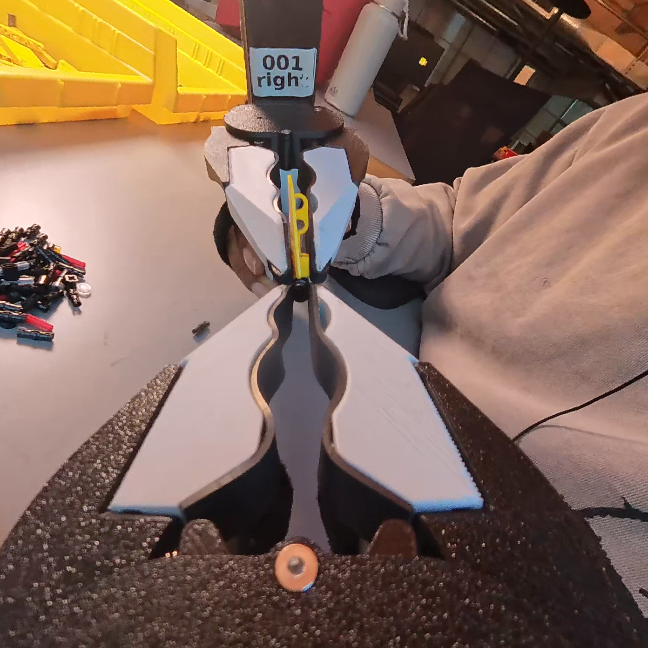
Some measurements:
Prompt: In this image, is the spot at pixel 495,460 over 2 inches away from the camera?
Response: yes

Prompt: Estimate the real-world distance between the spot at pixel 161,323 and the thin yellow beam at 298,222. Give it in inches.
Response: 5.6 inches

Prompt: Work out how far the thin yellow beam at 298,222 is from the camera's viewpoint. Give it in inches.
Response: 6.2 inches

